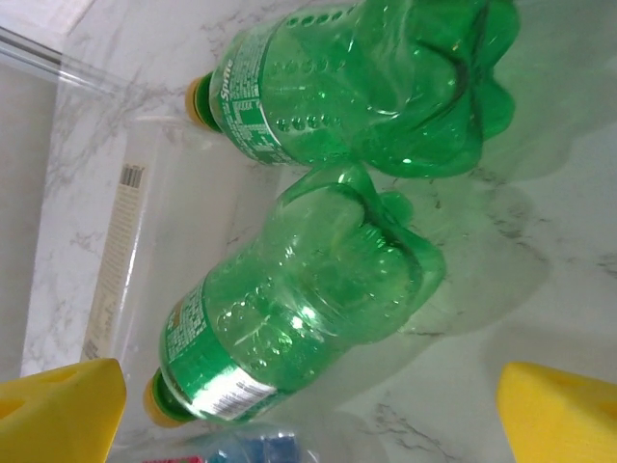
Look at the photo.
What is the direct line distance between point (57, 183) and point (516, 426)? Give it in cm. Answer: 57.2 cm
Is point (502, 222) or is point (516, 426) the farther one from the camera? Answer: point (502, 222)
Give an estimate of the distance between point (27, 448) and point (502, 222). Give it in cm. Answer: 13.9 cm
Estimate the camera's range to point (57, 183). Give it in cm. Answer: 49.9 cm
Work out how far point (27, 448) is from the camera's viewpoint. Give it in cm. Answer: 6.3 cm
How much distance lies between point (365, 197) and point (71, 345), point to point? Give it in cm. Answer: 39.4 cm
